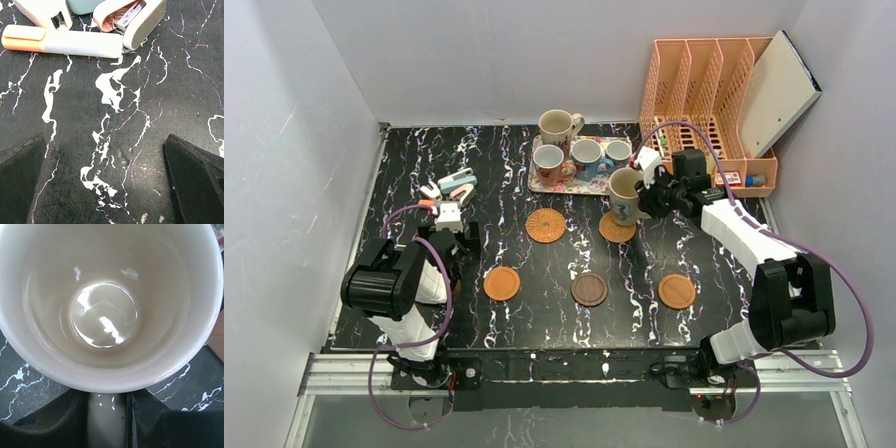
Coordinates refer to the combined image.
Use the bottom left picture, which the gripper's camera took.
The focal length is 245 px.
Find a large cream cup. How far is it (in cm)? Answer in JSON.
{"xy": [104, 294], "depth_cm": 13.4}
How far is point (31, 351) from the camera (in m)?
0.091
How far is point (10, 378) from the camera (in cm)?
24.4
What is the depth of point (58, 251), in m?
0.112
